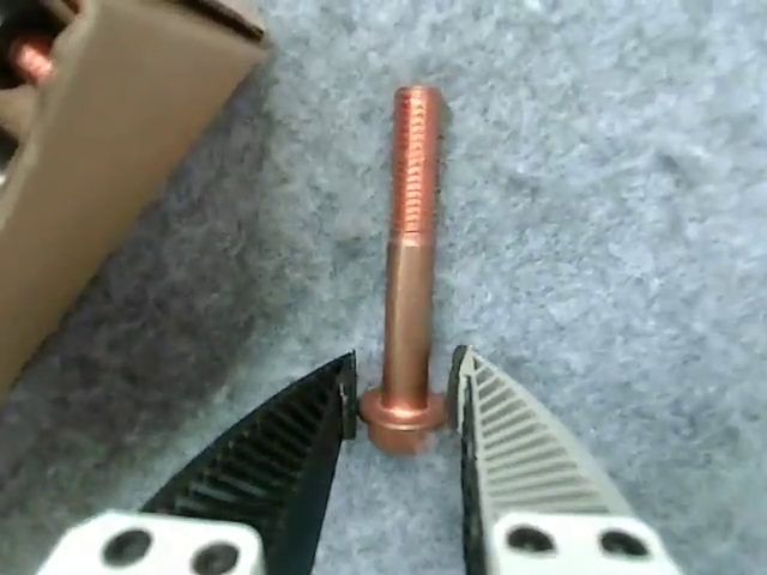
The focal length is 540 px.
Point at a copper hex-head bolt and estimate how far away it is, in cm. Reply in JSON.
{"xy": [400, 412], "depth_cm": 11.9}
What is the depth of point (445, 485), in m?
0.134
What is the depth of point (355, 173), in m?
0.115
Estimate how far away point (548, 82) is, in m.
0.104
